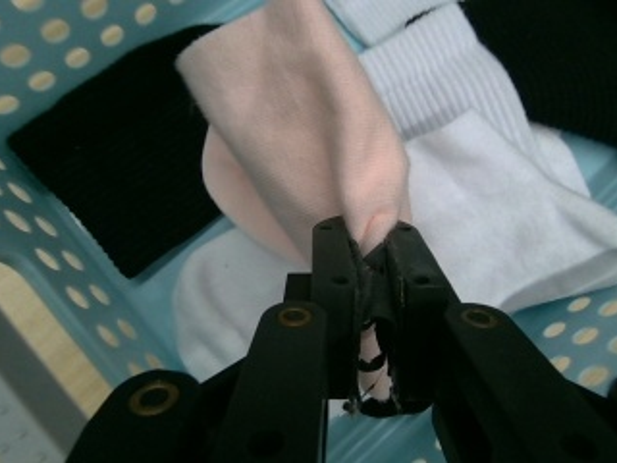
Query: Compare pixel (299, 228) with pixel (498, 126): which one is closer to the camera? Reply in plain English.
Result: Pixel (299, 228), I think.
Query: Quick sanity check: pixel (199, 120) more than 20 centimetres out from the camera?
Result: no
Query: Between pixel (346, 269) and pixel (527, 234), which is nearer the lens? Reply in plain English.
Result: Pixel (346, 269) is in front.
